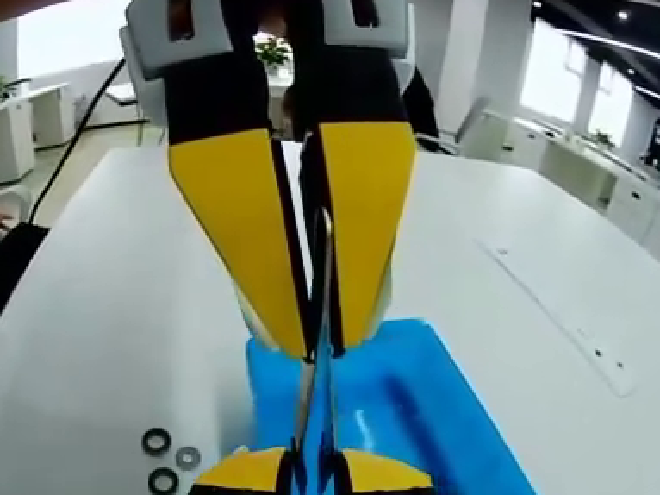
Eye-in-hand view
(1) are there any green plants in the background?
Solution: yes, there are a few
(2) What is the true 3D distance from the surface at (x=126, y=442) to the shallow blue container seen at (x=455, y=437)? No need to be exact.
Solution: about 8 in
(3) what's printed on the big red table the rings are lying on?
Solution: the table the rings are on is actually white, and there's no printing to be seen on it.
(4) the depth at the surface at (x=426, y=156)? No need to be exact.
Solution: about 34 in
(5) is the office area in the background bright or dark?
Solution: bright
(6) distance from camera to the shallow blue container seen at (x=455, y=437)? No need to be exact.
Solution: about 7 in
